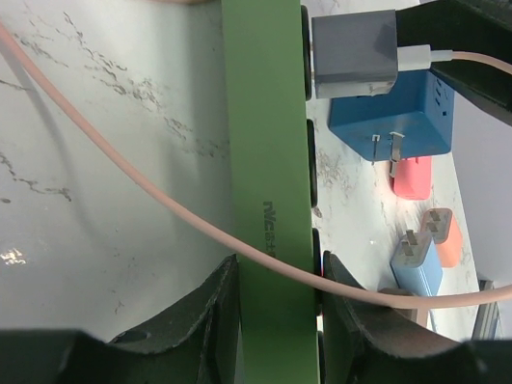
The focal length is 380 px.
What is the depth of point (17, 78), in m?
0.108
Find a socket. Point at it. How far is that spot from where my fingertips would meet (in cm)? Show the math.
Where the fingertips would meet: at (280, 263), depth ≈ 14.9 cm
Socket: at (439, 221), depth ≈ 35.6 cm
Forward = object depth − fingertip depth = 35.6 − 14.9 = 20.7 cm
Right of the fingertips ≈ 14.7 cm
Down from the fingertips ≈ -1.3 cm
Distance = √(forward² + right² + down²) = √(20.7² + 14.7² + (-1.3)²) = 25.4 cm
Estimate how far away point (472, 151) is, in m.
0.505
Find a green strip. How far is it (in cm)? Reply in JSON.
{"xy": [261, 11], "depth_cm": 13.3}
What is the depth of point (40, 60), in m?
0.112
